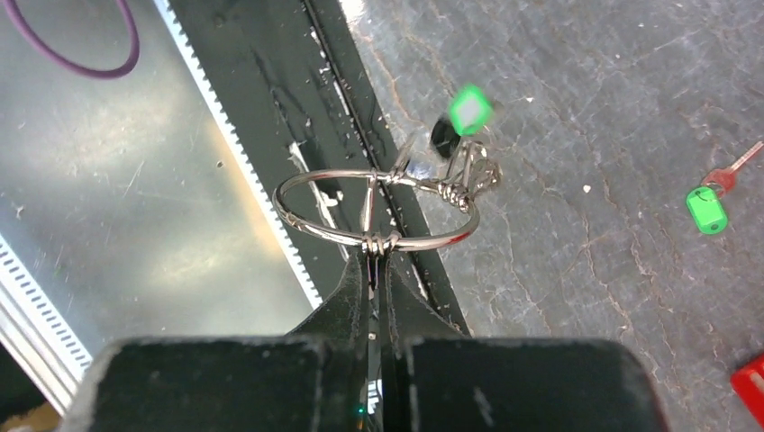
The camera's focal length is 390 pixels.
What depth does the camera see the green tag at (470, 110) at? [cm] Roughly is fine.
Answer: 34 cm from the camera.
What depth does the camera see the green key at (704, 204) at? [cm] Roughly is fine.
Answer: 34 cm from the camera.
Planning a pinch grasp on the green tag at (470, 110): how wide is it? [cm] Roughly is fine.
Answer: The green tag at (470, 110): about 4 cm.
